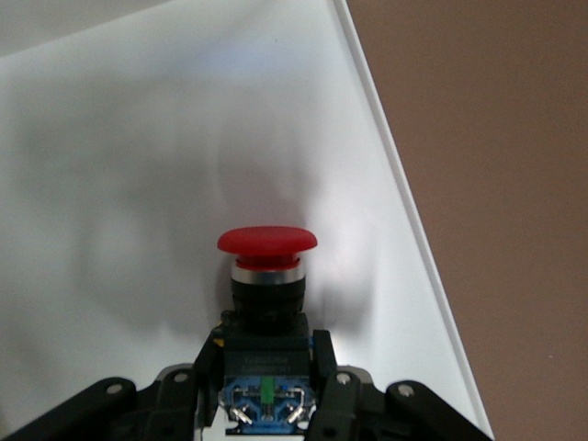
Q1. how far apart the white tray floor at [120, 184] and the spot at [79, 20]
Report lengths in centimetres. Roughly is fine.
A1. 7 centimetres

Q2. Looking at this photo, what's the depth of the spot at [17, 166], in centimetres? Roughly is fine.
A2. 16 centimetres

Q3. How much distance separates the camera from the white tray floor at [120, 184], in centimetres? Roughly is fine.
A3. 16 centimetres

Q4. Verify: the spot at [79, 20] has smaller depth from the camera than the spot at [397, 374].
A4. yes

